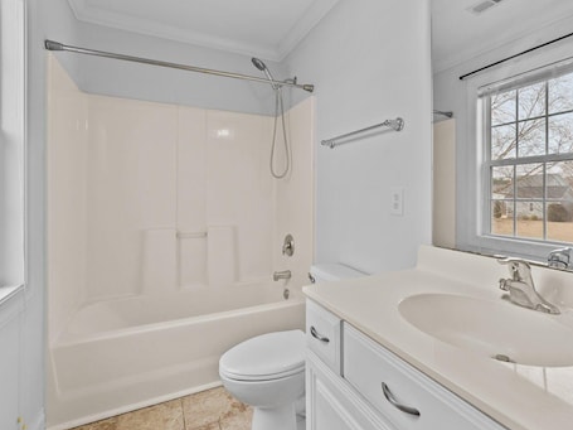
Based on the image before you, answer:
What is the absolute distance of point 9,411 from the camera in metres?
1.38

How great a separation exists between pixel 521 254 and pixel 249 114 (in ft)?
7.76

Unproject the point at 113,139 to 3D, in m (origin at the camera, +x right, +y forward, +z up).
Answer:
(-1.23, 2.47, 0.56)

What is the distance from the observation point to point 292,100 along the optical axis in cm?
258

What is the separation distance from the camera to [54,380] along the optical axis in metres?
1.73

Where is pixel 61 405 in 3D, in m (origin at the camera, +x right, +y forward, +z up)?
(-1.06, 1.74, -0.91)

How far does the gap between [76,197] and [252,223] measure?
4.11ft

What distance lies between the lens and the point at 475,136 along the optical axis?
1081mm

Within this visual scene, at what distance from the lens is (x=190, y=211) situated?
106 inches

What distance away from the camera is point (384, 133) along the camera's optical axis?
149 centimetres

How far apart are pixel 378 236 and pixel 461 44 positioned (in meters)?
0.90

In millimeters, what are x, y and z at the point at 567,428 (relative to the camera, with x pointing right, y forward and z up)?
(358, 390, -270)

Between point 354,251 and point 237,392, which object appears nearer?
point 237,392

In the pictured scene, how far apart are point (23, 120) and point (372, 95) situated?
153cm

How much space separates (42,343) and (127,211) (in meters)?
1.06

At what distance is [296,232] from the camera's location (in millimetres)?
2500

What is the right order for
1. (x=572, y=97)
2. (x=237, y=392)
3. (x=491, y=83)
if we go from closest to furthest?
(x=572, y=97)
(x=491, y=83)
(x=237, y=392)

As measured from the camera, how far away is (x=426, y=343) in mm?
646

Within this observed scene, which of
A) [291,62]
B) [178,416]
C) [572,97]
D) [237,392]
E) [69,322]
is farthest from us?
[291,62]

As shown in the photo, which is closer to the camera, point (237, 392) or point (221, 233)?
point (237, 392)

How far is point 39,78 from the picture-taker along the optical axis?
5.27ft

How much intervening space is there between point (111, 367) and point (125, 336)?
0.17 m
